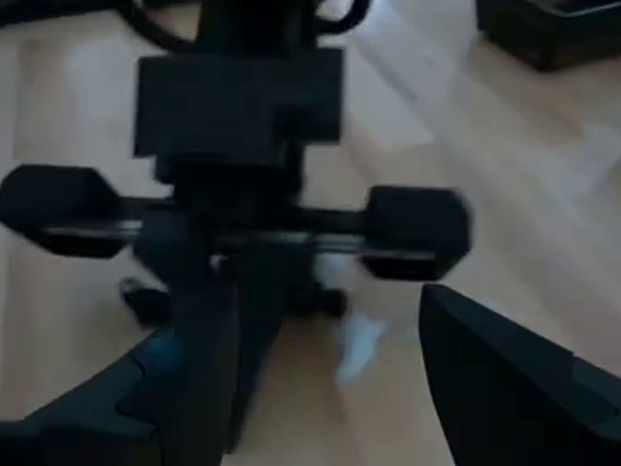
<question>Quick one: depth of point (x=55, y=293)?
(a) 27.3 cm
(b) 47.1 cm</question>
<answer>a</answer>
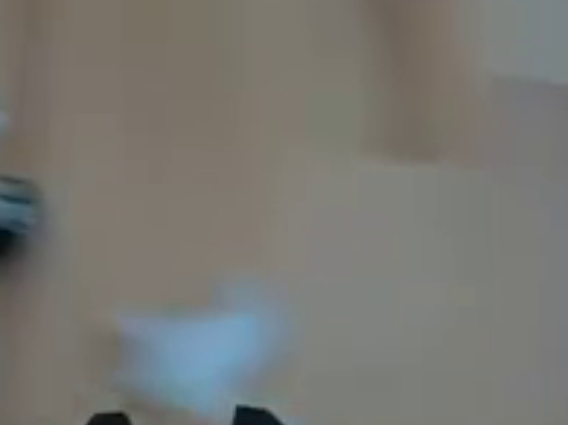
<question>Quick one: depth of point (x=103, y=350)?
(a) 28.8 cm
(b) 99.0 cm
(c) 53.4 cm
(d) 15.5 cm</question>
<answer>d</answer>
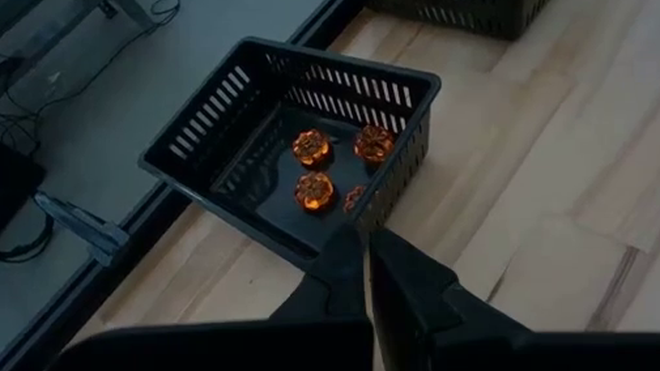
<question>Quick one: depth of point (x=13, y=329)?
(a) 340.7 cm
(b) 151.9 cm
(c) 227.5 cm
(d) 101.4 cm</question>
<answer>b</answer>
